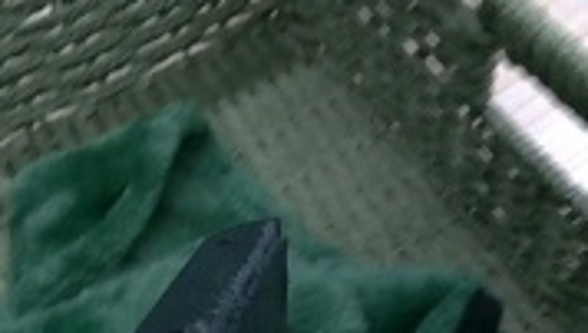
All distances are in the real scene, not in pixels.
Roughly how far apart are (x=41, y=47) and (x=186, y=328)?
0.819 feet

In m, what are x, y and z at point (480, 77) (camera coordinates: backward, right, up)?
(-0.204, 0.054, 0.026)

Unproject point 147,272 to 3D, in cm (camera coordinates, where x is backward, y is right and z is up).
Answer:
(-20.2, -3.9, -2.9)

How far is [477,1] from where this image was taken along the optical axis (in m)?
0.183

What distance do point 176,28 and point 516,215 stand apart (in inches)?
6.83

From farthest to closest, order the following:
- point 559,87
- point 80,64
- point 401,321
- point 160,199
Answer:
point 80,64 → point 160,199 → point 401,321 → point 559,87

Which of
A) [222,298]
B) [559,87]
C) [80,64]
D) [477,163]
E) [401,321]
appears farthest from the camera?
[80,64]

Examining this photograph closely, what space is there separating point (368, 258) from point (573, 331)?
0.079 meters

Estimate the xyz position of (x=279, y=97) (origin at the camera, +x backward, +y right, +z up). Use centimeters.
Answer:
(-32.1, -0.5, 3.0)

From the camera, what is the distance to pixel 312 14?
0.311 meters

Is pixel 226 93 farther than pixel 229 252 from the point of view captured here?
Yes

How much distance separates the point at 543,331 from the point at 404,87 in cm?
10.0

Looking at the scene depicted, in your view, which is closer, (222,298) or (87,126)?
(222,298)

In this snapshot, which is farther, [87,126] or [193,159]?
[87,126]

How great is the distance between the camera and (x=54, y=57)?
0.308 meters

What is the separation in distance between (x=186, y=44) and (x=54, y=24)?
0.188ft

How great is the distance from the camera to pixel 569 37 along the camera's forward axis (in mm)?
164

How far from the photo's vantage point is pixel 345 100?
1.026 feet

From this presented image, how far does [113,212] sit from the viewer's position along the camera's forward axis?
25.6 centimetres

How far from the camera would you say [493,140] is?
21.9cm

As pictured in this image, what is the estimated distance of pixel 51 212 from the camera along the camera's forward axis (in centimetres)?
26.4

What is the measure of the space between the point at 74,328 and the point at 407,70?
0.136 metres

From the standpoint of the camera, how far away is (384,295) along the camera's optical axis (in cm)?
19.2
